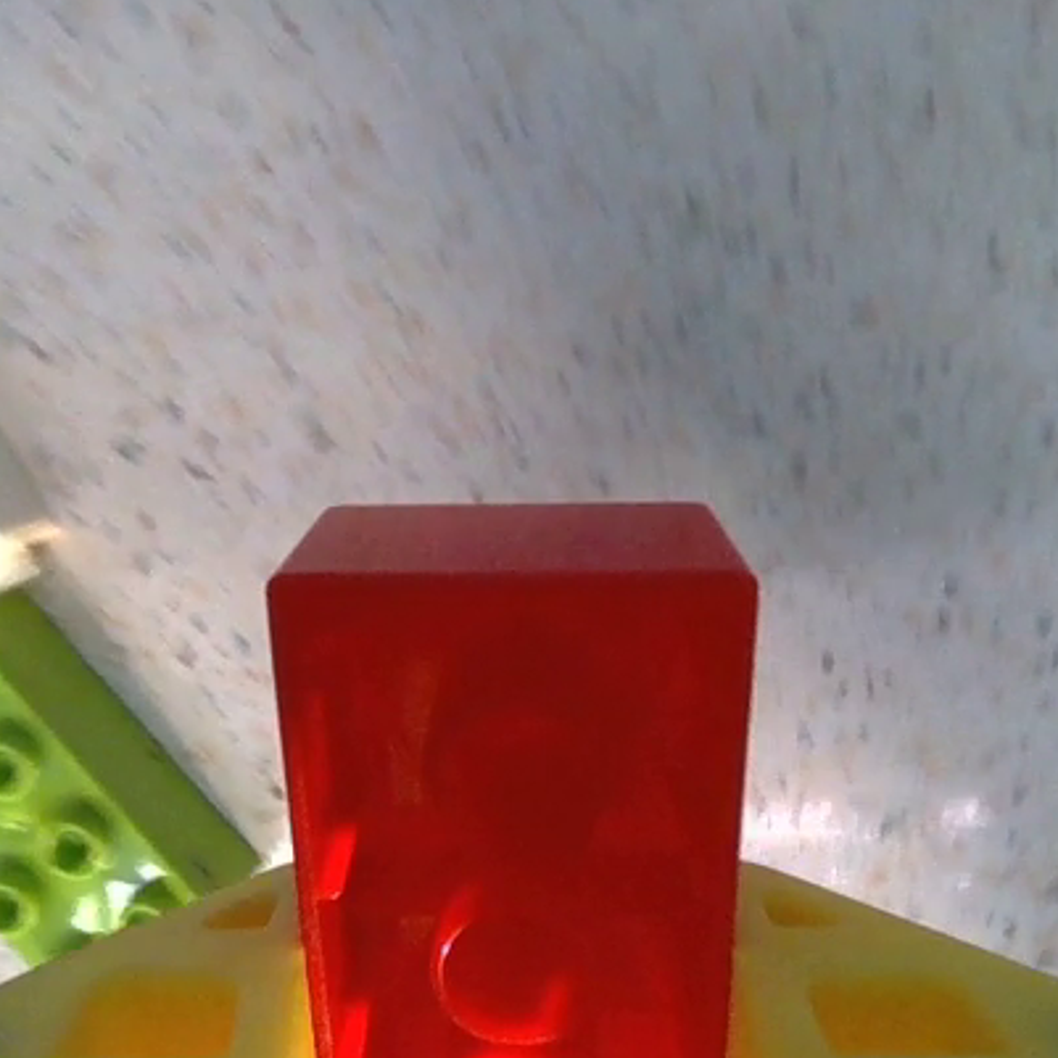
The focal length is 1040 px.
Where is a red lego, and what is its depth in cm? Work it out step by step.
Location: (513, 684)
Opposite edges: (294, 832), (737, 832)
Size in the image = 737 - 294 = 443 px
Actual size ≈ 3.1 cm
Distance = focal length * actual size / size in the image = 1040 * 3.1 / 443 = 7.3 cm
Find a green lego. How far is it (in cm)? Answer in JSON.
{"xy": [19, 777], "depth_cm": 15.5}
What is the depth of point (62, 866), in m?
0.153
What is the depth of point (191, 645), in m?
0.169
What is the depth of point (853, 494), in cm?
15.2
